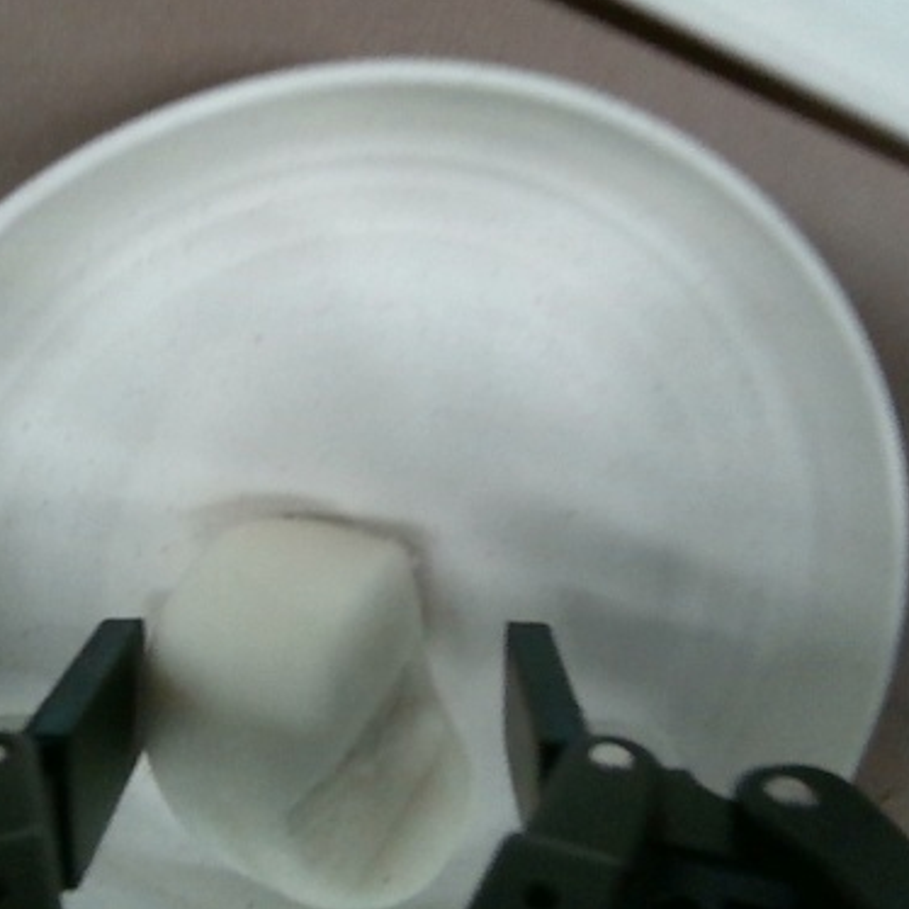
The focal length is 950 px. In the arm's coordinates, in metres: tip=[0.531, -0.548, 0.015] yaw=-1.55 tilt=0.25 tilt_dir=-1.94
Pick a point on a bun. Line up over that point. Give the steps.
Bun: at (292, 686)
Spot straight below the gripper: (322, 702)
Offset right in the image ~ -0.008 m
Offset up in the image ~ 0.016 m
Image right, in the arm's axes = (cos(yaw), sin(yaw)) = (cos(-1.55), sin(-1.55)) = (0.021, -1.000)
Image up, in the arm's axes = (-sin(yaw), cos(yaw)) = (1.000, 0.021)
Move = offset right * image right + offset up * image up = -0.008 * (0.021, -1.000) + 0.016 * (1.000, 0.021) = (0.016, 0.008) m
Goal = tip + move = (0.531, -0.548) + (0.016, 0.008) = (0.547, -0.540) m
Distance to move = sqrt(0.016**2 + 0.008**2) = 0.018 m
Lined up before moving (within 0.02 m)? 0.018 < 0.02, so yes
